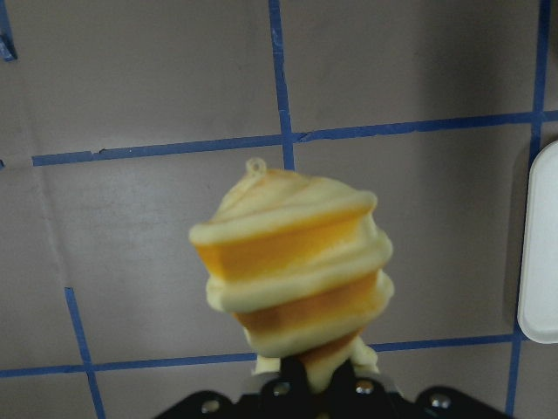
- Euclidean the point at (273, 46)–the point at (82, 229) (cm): 26.3
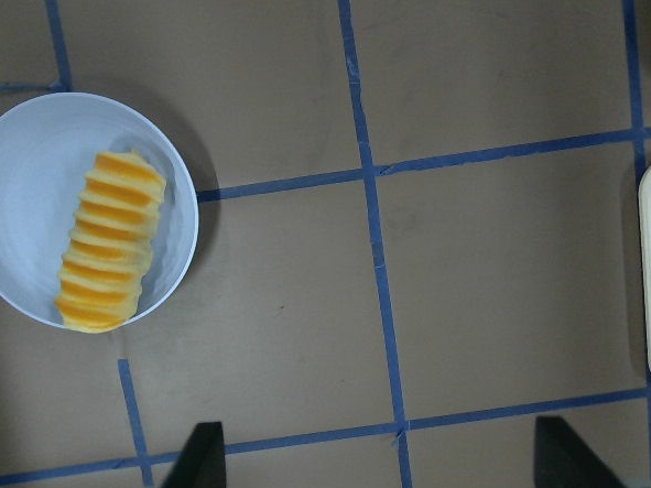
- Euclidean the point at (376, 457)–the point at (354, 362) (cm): 9.7
